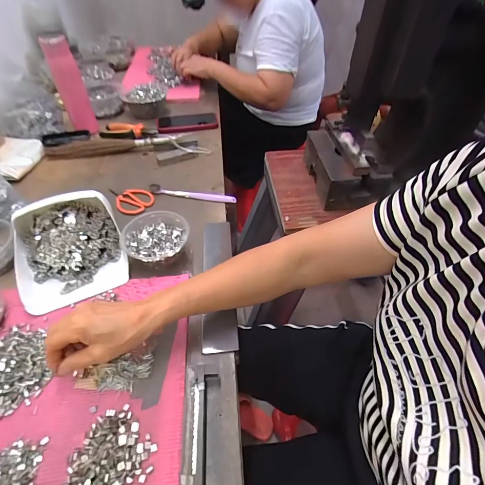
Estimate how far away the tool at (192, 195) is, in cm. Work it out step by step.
Opposite edges: (149, 188), (236, 200)
Physical size across the view ~ 18.7 cm
Size in pixels = sqrt((236 - 149)**2 + (200 - 188)**2) = 88 px
Focal length ~ 300 px
Depth = focal length * physical size / size in pixels = 300 * 18.7 / 88 = 63.8 cm
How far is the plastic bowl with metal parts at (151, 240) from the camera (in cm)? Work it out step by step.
Opposite edges: (121, 236), (189, 236)
Physical size across the view ~ 11.4 cm
Size in pixels = 189 - 121 = 68 px
Depth = focal length * physical size / size in pixels = 300 * 11.4 / 68 = 50.3 cm
